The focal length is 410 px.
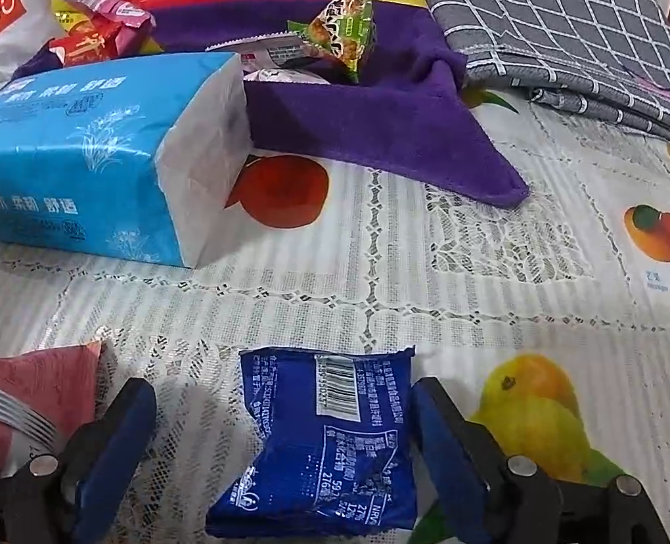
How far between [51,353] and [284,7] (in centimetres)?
34.4

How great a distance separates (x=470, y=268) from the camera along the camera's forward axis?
157 millimetres

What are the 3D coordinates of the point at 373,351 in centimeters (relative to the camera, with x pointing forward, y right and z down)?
(13.2, 1.3, 2.6)

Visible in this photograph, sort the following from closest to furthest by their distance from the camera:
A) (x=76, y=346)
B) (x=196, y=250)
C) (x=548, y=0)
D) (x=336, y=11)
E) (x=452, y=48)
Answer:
(x=76, y=346), (x=196, y=250), (x=336, y=11), (x=452, y=48), (x=548, y=0)

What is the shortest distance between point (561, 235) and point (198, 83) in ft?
0.563

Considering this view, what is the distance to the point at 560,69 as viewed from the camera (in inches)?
9.43

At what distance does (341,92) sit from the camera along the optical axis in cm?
17.8

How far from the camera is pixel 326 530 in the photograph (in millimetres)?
87

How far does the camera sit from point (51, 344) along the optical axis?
12.6cm

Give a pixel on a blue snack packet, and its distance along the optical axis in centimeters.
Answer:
(320, 446), 9.5 centimeters

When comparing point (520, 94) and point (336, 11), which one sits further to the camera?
point (520, 94)

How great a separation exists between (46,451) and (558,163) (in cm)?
27.1

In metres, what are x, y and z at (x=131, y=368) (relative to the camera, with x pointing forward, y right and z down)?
(0.123, -0.068, 0.033)

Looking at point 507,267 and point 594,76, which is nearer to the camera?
point 507,267

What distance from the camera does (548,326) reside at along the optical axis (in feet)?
0.458

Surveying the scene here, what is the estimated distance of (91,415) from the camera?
105 millimetres

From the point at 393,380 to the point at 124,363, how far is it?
90mm

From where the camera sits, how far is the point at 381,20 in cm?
30.3
